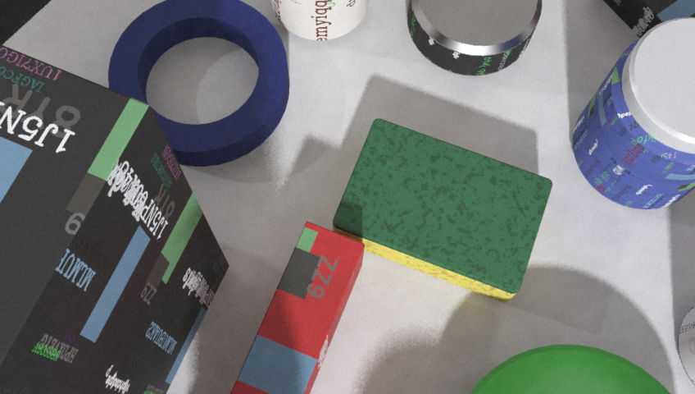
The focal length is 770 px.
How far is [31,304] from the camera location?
0.781 feet

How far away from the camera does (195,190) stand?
18.99 inches

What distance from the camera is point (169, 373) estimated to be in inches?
16.88

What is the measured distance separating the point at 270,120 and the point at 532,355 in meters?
0.209

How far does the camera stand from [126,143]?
0.257 m

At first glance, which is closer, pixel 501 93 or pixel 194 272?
pixel 194 272

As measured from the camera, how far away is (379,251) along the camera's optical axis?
459 mm

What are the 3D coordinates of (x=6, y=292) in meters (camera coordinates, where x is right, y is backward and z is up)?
(-0.106, -0.239, -0.030)

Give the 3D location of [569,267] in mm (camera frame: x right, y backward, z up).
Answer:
(135, -470, -43)

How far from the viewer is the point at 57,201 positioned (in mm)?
250

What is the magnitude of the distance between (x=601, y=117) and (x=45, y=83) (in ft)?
0.996

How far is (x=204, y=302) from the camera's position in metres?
0.442

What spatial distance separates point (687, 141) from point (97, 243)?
0.293 m

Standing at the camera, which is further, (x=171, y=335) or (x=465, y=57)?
(x=465, y=57)

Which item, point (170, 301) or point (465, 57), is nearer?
point (170, 301)

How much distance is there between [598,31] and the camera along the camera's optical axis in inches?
20.73

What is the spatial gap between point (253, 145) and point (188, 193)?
0.496ft
